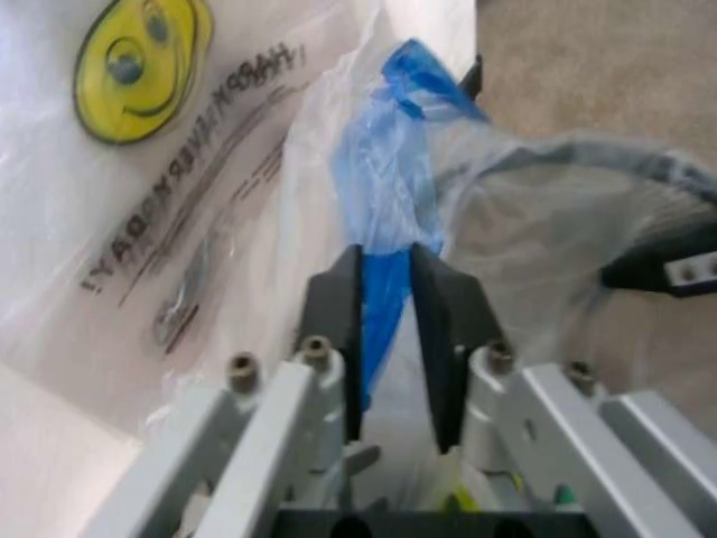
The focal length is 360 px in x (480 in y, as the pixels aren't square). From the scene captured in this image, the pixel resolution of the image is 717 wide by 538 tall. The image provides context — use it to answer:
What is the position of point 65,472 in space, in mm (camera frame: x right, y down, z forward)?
(-272, 140, 337)

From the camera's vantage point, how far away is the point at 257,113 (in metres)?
0.33

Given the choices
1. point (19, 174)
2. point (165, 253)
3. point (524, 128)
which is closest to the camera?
point (19, 174)

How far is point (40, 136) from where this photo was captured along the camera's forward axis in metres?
0.21

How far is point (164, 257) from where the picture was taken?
0.930 ft

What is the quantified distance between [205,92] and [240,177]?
6.4 centimetres

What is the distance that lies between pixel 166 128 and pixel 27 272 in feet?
0.36

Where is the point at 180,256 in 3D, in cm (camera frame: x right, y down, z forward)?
(-14.4, -1.0, 29.7)

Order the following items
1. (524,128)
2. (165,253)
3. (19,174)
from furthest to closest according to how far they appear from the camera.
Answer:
(524,128), (165,253), (19,174)

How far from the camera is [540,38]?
73.1cm

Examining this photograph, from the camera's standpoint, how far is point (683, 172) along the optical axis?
6.37 inches

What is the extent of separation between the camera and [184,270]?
30.0cm

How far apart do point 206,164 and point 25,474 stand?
0.26 metres

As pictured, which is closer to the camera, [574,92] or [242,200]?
[242,200]

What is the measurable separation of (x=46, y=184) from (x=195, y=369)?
15.4 centimetres

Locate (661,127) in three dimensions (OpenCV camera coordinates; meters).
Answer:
(0.472, -0.169, 0.561)

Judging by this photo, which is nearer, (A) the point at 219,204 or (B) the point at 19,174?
(B) the point at 19,174

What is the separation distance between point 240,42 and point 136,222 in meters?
0.13

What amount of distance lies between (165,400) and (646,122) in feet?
2.37

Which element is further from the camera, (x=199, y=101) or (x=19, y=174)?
(x=199, y=101)

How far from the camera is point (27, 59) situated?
7.73 inches

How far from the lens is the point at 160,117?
0.850 feet

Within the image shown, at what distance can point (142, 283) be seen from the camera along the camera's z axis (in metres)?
0.27
